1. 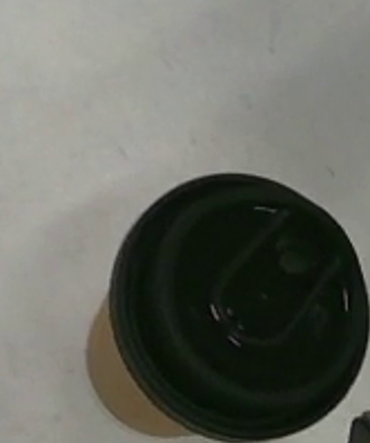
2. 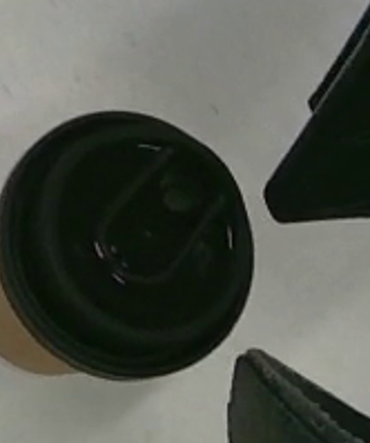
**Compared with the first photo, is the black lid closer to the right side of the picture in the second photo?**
no

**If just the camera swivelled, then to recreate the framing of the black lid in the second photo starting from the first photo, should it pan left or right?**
right

